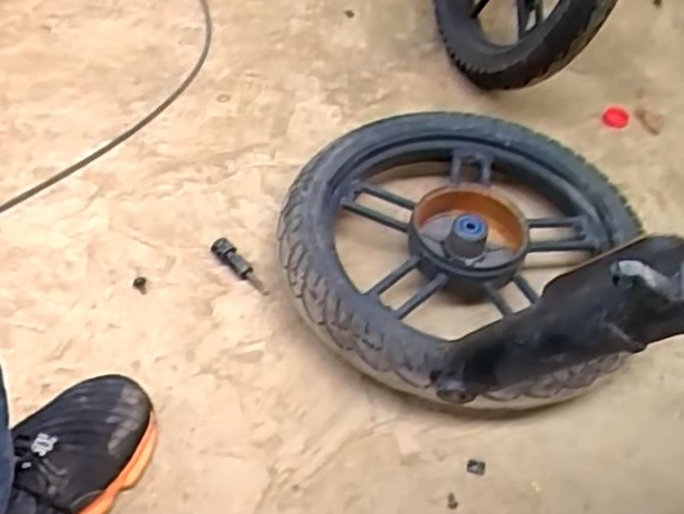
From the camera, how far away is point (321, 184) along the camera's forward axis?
789 millimetres

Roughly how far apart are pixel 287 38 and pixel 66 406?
2.226 feet

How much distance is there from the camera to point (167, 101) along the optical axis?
0.983 m

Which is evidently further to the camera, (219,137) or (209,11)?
(209,11)

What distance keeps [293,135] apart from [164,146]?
0.161m

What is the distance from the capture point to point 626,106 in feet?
3.372

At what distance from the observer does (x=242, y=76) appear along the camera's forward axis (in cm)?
103.2

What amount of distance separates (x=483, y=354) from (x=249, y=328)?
40.5 centimetres

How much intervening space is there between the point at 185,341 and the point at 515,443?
0.328 m

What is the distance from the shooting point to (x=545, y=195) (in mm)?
871

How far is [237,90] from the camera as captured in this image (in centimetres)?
101.2

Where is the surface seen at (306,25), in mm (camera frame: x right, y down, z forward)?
(-53, -350, 1127)

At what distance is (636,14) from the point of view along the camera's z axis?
122.4cm

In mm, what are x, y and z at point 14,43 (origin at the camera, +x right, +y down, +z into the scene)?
(-463, -302, 1054)

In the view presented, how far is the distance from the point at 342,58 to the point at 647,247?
83.7cm

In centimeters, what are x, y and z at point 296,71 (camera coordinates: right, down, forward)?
(-6.4, -26.1, 105.0)

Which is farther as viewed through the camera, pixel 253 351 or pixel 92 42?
pixel 92 42

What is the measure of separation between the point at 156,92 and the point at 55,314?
0.372 m

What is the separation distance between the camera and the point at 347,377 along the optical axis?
0.716m

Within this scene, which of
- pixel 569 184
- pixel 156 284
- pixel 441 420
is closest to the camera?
pixel 441 420

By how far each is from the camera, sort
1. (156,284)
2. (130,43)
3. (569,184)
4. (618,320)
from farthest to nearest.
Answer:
(130,43) → (569,184) → (156,284) → (618,320)

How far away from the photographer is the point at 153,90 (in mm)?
994

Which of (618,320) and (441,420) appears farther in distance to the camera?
(441,420)
